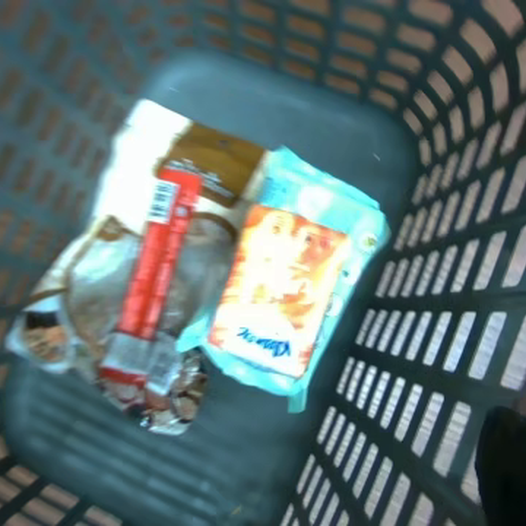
The lateral shift required before the jaws line up with the long red wrapped bar at x=151, y=271 is 4.8cm to the left.
The forward distance from the fingertips along the gripper's pointing direction to the long red wrapped bar at x=151, y=271 is 23.4cm.
